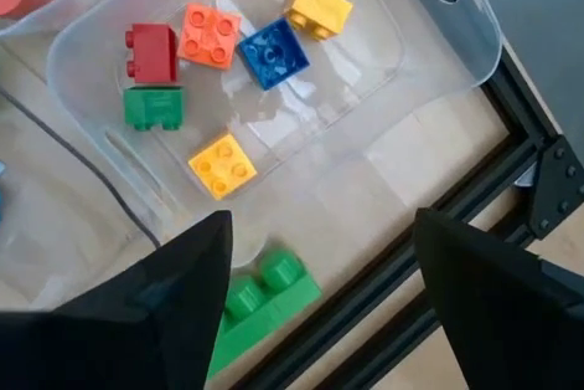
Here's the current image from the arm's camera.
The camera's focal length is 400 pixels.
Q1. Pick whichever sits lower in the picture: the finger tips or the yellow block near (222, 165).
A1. In the picture, the finger tips appear lower than the yellow block near (222, 165).

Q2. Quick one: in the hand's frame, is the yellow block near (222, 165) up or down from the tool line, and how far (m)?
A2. Move the gripper 0.032m down.

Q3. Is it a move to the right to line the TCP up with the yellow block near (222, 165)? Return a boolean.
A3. False

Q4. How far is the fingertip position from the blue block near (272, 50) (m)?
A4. I'd put it at 0.163m.

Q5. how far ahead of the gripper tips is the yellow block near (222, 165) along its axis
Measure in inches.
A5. That'd be 5.5in.

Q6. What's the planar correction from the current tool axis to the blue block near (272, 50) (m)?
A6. Go 0.019m left and 0.036m up.

